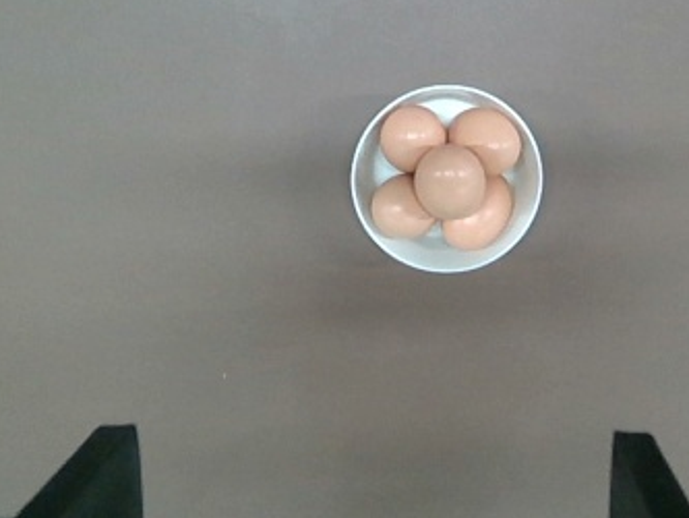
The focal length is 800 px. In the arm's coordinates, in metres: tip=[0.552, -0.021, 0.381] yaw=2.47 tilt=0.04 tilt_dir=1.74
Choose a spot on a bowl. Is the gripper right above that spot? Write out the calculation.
Bowl: at (433, 255)
Going straight down, the gripper lands at: (397, 173)
Gap right in the image ≈ 0.022 m
Gap up in the image ≈ -0.055 m
Image right, in the arm's axes = (cos(yaw), sin(yaw)) = (cos(2.47), sin(2.47)) = (-0.783, 0.622)
Image up, in the arm's axes = (-sin(yaw), cos(yaw)) = (-0.622, -0.783)
Move = gap right * image right + gap up * image up = 0.022 * (-0.783, 0.622) + (-0.055) * (-0.622, -0.783) = (0.017, 0.057) m
Target = tip + move = (0.552, -0.021) + (0.017, 0.057) = (0.569, 0.036) m
Length of the move = sqrt(0.017^2 + 0.057^2) = 0.059 m
Lined up (within 0.02 m)? 0.059 >= 0.02, so no
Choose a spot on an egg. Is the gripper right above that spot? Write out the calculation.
Egg: at (452, 175)
Going straight down, the gripper lands at: (397, 173)
Gap right in the image ≈ 0.033 m
Gap up in the image ≈ 0.002 m
Image right, in the arm's axes = (cos(yaw), sin(yaw)) = (cos(2.47), sin(2.47)) = (-0.783, 0.622)
Image up, in the arm's axes = (-sin(yaw), cos(yaw)) = (-0.622, -0.783)
Move = gap right * image right + gap up * image up = 0.033 * (-0.783, 0.622) + 0.002 * (-0.622, -0.783) = (-0.027, 0.019) m
Target = tip + move = (0.552, -0.021) + (-0.027, 0.019) = (0.525, -0.002) m
Length of the move = sqrt((-0.027)^2 + 0.019^2) = 0.033 m
Lined up (within 0.02 m)? 0.033 >= 0.02, so no
